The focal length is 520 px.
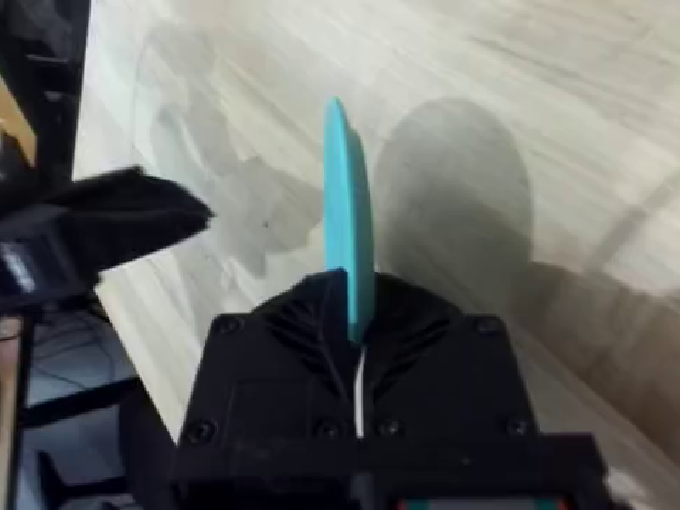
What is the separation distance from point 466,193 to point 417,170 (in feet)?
0.10

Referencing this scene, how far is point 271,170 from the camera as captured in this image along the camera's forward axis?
1.139 feet

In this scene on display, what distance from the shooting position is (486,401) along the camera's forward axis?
13.7cm

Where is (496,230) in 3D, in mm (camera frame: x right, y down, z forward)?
(70, -11, 228)

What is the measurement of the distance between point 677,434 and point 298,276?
8.65 inches

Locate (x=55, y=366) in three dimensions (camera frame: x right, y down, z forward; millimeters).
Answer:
(-1289, 506, 2393)

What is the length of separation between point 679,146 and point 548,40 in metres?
0.06

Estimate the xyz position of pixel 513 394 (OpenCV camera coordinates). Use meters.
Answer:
(0.047, 0.038, 0.139)

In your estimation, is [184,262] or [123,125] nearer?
[184,262]

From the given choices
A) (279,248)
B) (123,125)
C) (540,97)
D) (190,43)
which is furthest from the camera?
(123,125)

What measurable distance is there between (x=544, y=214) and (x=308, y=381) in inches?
4.95

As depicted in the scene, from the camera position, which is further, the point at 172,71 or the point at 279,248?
the point at 172,71

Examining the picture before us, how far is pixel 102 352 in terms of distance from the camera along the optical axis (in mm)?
2501

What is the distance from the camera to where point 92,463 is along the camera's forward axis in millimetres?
2085

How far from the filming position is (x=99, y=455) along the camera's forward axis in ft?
6.92

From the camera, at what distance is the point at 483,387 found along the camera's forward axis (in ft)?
0.46

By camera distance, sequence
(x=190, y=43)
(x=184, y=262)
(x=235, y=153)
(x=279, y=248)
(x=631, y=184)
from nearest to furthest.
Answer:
(x=631, y=184), (x=279, y=248), (x=235, y=153), (x=190, y=43), (x=184, y=262)

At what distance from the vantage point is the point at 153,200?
0.882 ft

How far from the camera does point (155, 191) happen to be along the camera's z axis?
275 millimetres

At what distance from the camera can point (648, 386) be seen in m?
0.19

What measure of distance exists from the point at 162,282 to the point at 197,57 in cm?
21.2

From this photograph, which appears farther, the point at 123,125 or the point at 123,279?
the point at 123,279

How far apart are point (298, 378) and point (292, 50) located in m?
0.23
